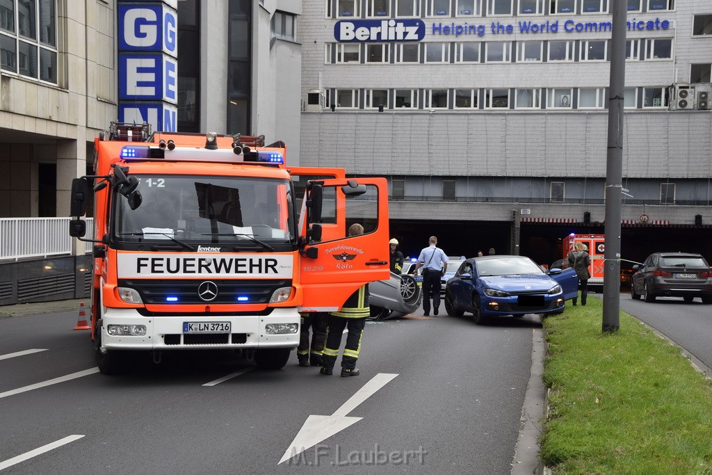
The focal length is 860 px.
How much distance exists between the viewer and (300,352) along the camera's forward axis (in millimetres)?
11008

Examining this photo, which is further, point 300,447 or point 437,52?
point 437,52

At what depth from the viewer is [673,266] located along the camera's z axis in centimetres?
2545

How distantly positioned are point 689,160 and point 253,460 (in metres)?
51.2

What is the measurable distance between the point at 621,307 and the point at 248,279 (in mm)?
15853

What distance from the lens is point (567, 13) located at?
52.6m

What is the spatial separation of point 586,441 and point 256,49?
107ft

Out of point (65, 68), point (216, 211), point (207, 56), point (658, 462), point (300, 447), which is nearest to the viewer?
point (658, 462)

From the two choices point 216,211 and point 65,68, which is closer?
point 216,211

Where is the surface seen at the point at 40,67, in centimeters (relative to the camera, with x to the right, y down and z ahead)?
(-852, -460, 2327)

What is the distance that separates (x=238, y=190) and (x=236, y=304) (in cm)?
126

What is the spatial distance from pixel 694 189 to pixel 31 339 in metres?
47.0

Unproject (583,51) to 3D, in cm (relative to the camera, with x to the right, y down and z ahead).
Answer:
(1391, -1142, 5278)

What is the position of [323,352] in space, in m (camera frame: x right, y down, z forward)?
(-0.38, 1.35, 10.09)

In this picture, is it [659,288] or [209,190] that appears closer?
[209,190]

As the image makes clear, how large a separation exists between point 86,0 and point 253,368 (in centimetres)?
1804

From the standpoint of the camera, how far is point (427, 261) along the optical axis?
65.1 feet

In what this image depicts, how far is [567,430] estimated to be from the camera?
6461 mm

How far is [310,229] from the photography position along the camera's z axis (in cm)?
955

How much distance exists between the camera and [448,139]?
178 feet

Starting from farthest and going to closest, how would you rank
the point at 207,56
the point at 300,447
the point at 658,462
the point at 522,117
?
the point at 522,117 → the point at 207,56 → the point at 300,447 → the point at 658,462

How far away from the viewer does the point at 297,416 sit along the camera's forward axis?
7699 mm

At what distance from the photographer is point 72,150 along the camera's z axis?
81.8 ft
